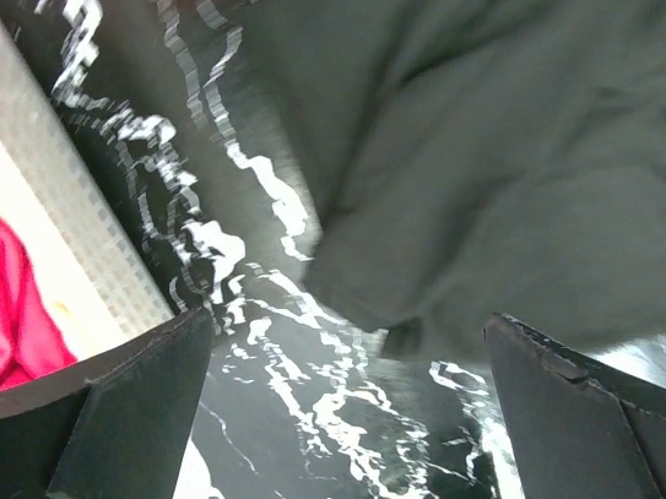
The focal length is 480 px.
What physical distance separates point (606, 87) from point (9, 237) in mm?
297

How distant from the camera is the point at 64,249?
0.204 m

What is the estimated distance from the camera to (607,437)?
0.253ft

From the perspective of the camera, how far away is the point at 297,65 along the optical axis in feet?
0.864

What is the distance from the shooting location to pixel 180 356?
12.4 centimetres

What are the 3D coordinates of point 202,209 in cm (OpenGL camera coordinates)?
(-8.0, 2.5, -30.0)

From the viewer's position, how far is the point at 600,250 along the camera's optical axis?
0.282 metres

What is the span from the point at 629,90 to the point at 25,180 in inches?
11.46

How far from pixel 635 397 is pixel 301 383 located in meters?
0.282

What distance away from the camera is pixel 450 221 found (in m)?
0.286

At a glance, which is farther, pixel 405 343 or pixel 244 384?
pixel 244 384

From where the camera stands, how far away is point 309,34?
257mm

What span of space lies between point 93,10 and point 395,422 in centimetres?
32.0

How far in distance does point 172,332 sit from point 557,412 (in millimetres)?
91

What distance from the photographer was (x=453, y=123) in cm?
26.5

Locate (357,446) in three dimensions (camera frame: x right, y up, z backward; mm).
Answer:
(19, -150, -358)

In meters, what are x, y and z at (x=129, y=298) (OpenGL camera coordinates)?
(-0.112, -0.027, -0.267)

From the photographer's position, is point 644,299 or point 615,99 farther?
point 644,299

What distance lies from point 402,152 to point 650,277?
0.567ft

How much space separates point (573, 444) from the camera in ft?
0.293

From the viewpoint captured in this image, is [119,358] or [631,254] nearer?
[119,358]

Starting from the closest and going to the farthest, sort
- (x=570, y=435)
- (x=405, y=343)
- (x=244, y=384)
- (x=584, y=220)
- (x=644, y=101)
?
(x=570, y=435)
(x=644, y=101)
(x=584, y=220)
(x=405, y=343)
(x=244, y=384)

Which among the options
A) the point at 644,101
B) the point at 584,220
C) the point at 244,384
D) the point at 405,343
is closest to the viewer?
the point at 644,101
